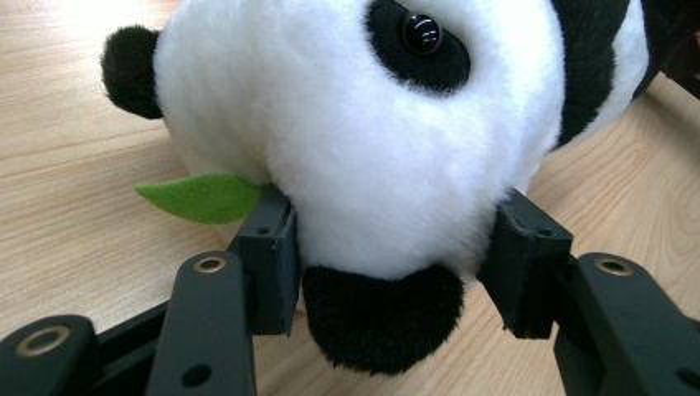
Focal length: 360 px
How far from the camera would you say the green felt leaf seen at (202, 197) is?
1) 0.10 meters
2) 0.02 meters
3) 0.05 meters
1
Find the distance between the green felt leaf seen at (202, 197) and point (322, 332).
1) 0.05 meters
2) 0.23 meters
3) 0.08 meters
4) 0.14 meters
1
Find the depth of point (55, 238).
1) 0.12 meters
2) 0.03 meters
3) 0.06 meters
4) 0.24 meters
1
